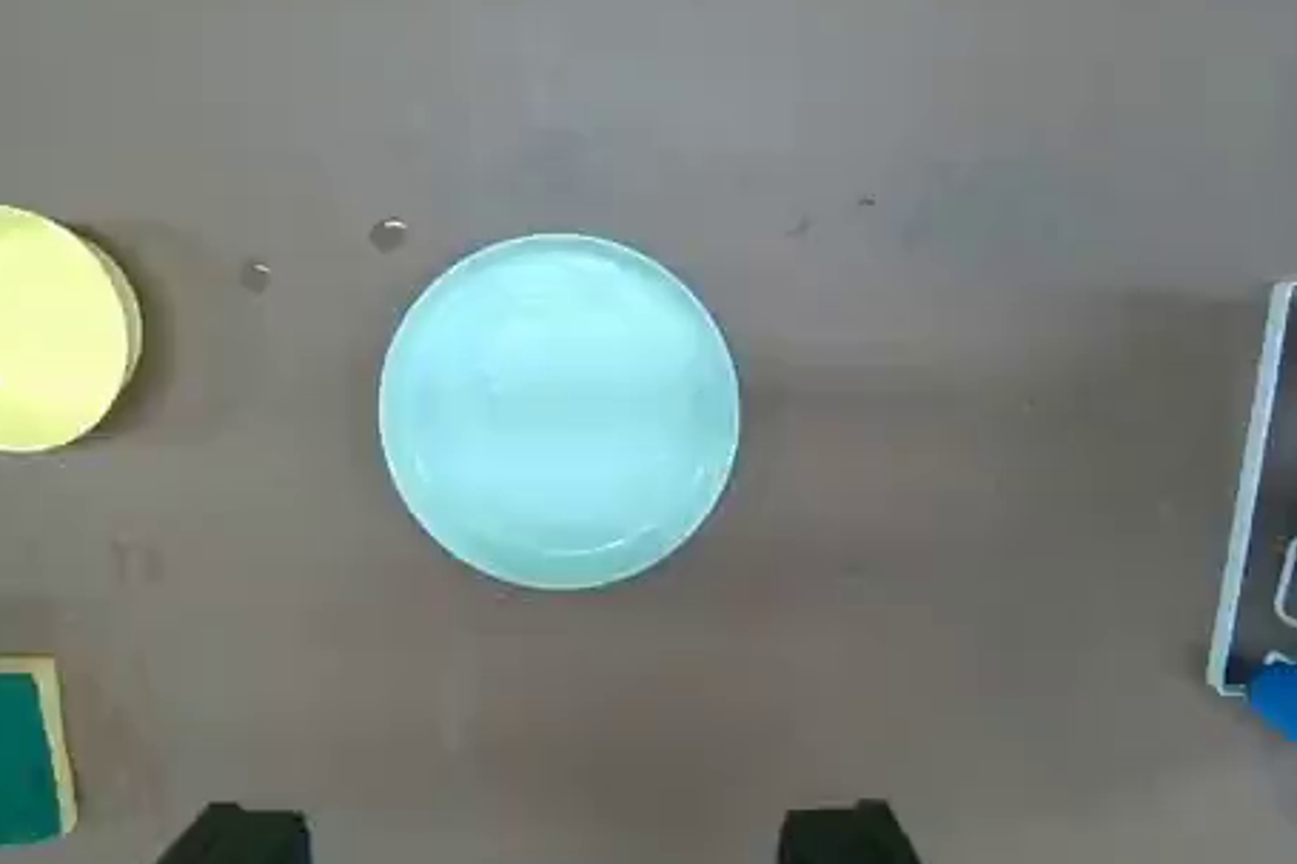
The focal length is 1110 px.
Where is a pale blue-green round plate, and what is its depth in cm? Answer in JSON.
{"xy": [560, 383], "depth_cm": 57.5}
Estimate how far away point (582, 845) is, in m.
0.642
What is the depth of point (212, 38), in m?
0.538
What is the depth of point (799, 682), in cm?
61.6
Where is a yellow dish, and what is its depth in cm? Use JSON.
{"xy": [15, 332], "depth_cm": 56.9}
